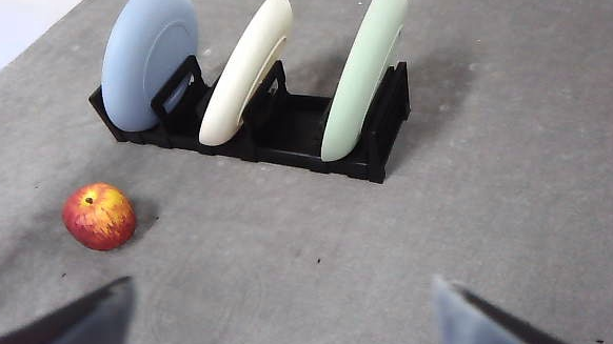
Operator: If only the left half of the picture were kept, would the red apple be cropped out?
1. no
2. yes
Robot: 1.
Operator: To nudge the red apple with the gripper, which way should the gripper head, right or left, from the camera's view?
1. left
2. right
Robot: 1.
